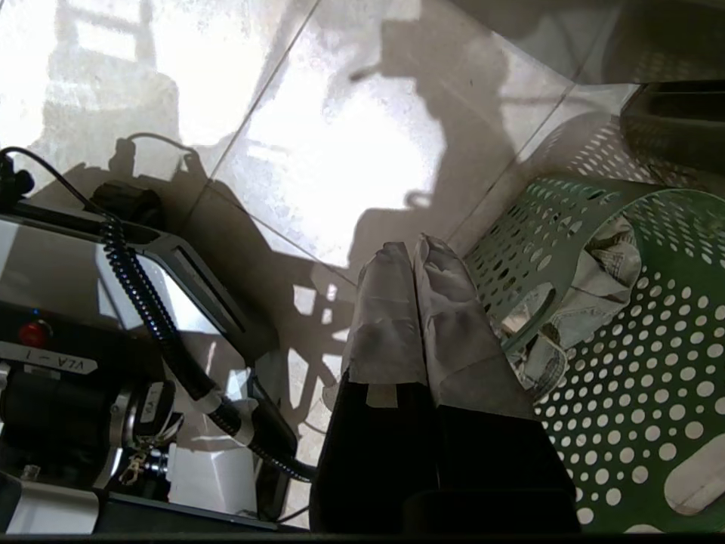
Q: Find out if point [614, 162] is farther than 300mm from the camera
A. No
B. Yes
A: B
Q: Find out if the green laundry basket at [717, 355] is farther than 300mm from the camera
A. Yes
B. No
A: A
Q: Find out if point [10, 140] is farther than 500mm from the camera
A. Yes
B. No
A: A
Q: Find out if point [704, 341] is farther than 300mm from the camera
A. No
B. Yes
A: B
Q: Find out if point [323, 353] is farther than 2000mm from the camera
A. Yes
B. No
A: B
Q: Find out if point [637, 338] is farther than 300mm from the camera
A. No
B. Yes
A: B
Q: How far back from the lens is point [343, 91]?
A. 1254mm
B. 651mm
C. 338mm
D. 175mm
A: B
